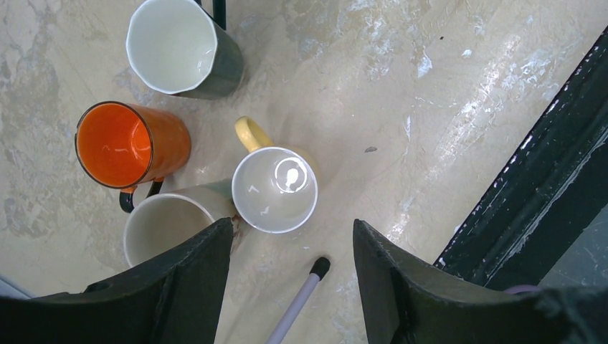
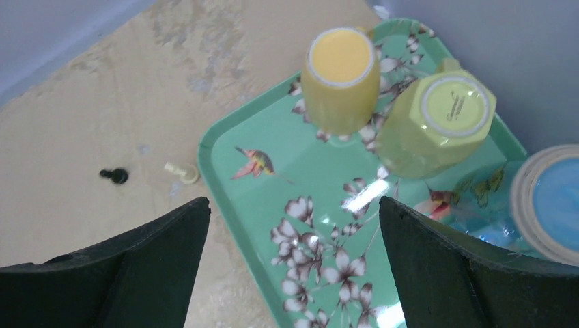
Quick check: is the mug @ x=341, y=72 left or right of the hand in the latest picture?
Right
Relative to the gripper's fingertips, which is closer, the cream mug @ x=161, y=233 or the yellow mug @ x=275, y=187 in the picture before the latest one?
The cream mug
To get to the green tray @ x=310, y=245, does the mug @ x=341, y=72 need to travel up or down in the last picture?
Down
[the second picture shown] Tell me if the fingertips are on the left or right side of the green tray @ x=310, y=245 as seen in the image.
Left
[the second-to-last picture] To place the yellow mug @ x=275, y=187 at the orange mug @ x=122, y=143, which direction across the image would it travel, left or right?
Left
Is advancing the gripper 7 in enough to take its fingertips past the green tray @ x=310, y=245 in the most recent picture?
Yes
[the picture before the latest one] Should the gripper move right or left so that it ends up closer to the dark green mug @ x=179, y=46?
Left
